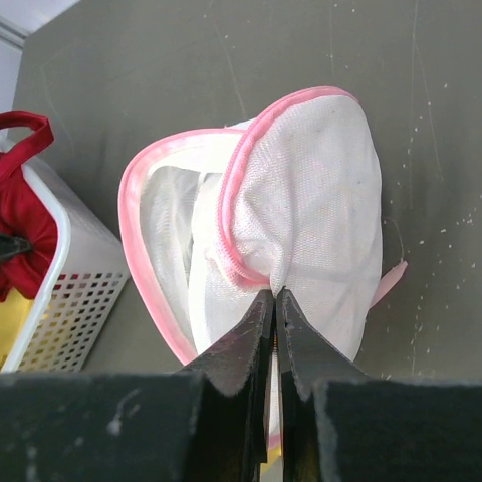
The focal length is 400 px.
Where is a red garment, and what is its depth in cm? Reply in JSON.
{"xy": [1, 203], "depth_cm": 38.8}
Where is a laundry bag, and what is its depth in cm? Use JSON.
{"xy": [236, 211], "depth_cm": 14.8}
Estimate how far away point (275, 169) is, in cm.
15.4
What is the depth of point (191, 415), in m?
0.031
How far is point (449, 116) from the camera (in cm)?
27.7
